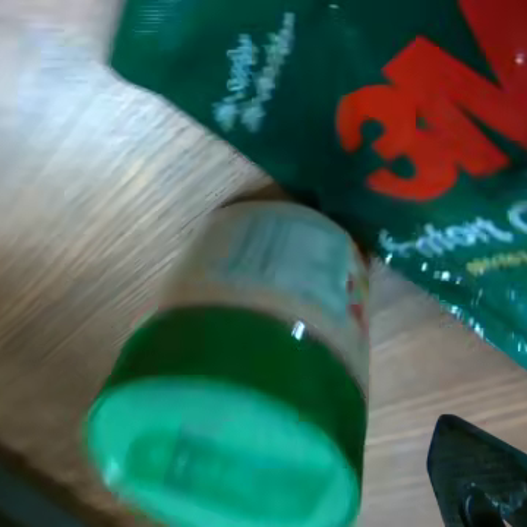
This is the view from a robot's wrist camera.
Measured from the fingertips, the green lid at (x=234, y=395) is 1.1 centimetres away.
